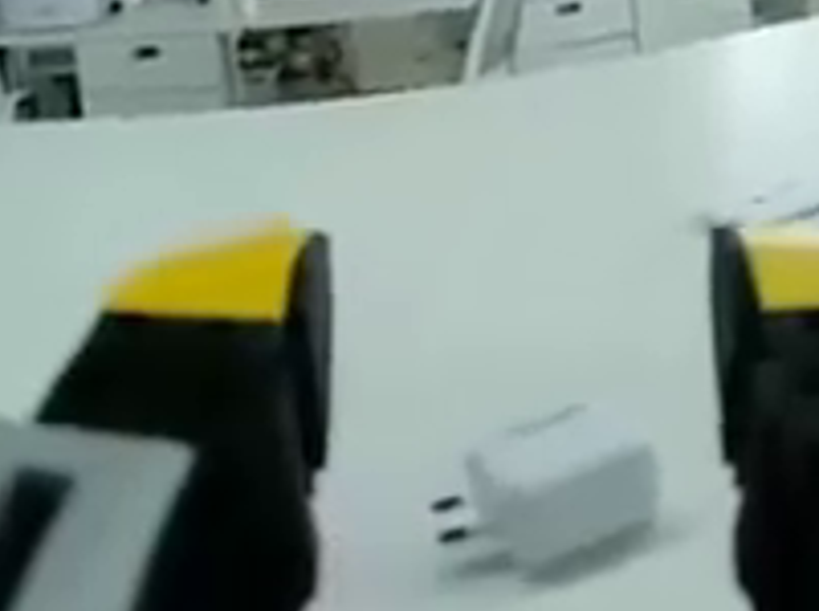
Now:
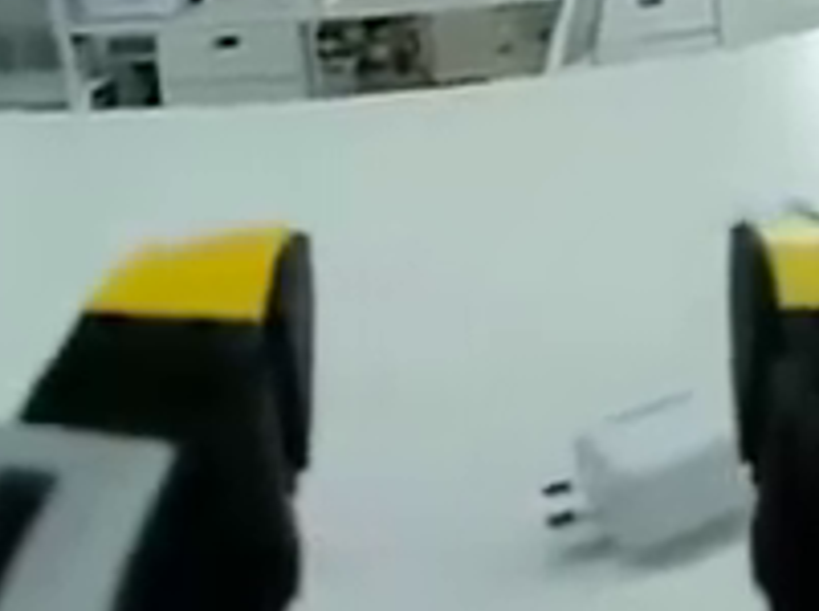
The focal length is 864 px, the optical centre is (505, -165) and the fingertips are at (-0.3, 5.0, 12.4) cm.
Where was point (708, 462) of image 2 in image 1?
[606, 476]
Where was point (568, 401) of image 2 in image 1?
[474, 413]
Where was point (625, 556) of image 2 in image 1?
[521, 571]
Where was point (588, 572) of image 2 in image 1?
[485, 588]
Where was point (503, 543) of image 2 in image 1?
[402, 559]
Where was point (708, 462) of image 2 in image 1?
[606, 476]
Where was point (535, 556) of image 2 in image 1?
[427, 572]
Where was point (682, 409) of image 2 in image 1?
[579, 422]
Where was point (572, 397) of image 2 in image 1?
[480, 409]
